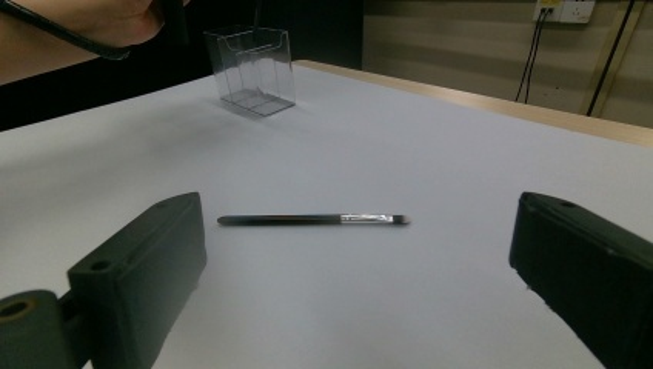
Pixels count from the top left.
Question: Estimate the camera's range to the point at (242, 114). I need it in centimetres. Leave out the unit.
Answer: 47.3

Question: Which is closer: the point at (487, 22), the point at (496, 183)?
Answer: point at (496, 183)

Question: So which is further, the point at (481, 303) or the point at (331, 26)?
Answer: point at (331, 26)

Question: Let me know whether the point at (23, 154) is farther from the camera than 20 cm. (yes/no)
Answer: yes

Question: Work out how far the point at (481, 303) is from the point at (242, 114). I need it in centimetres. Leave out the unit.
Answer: 38.7

